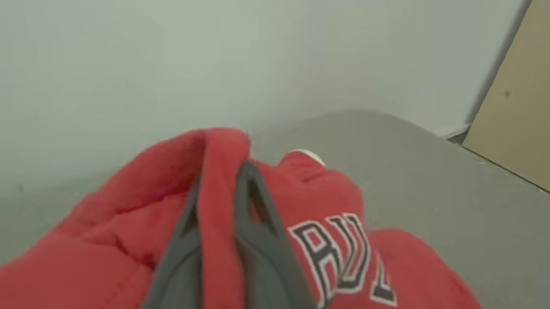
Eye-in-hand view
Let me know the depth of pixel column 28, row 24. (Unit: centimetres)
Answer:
38.2 centimetres
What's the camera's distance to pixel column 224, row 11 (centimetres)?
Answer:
54.5 centimetres
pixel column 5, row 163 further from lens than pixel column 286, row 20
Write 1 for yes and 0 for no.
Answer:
0
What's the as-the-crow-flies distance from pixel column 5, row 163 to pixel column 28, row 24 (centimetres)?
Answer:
16.5 centimetres
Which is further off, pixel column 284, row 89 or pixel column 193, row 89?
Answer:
pixel column 284, row 89
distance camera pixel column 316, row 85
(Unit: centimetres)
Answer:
75.1 centimetres
